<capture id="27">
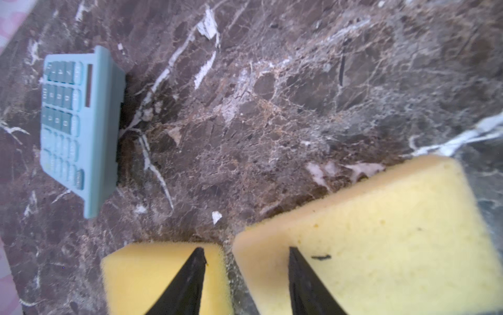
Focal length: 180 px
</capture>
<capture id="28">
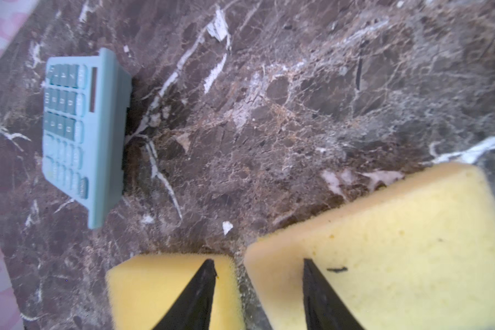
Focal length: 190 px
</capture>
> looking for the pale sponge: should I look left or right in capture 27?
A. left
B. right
A
